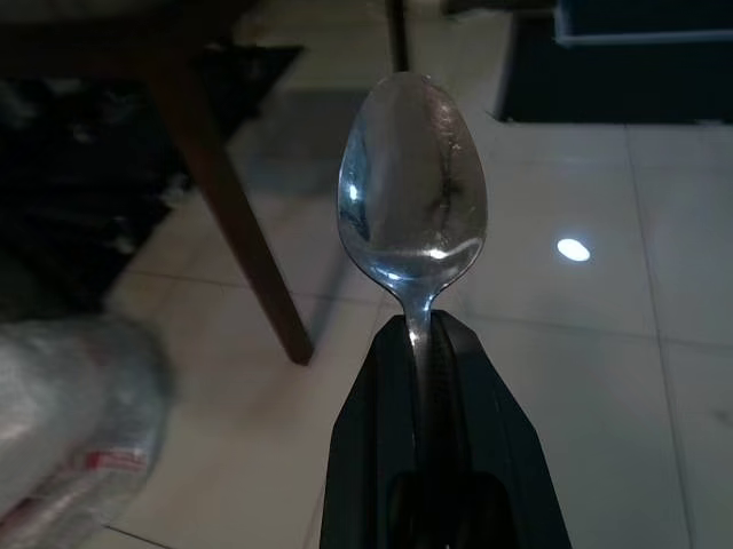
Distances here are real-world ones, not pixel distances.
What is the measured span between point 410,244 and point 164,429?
952 millimetres

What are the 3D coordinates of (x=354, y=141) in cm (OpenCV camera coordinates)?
(-0.4, -3.7, 13.6)

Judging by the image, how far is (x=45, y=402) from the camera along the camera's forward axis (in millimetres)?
702

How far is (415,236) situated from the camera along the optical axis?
0.120 metres

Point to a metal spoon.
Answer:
(411, 195)

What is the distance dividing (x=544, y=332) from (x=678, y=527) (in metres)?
0.366

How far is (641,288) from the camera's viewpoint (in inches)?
37.76

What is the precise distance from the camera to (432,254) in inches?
4.69

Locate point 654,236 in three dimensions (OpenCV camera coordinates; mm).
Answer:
(649, -75, 1048)

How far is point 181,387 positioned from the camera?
0.972 m

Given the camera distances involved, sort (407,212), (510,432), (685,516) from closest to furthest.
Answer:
(510,432) → (407,212) → (685,516)

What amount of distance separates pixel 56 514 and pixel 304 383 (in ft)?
1.478

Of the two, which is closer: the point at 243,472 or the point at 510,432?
the point at 510,432

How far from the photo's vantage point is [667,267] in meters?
0.987

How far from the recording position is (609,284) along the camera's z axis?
97.9 centimetres

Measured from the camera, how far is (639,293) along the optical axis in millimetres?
954

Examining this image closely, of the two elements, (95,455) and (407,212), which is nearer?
(407,212)

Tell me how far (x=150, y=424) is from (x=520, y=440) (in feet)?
3.201
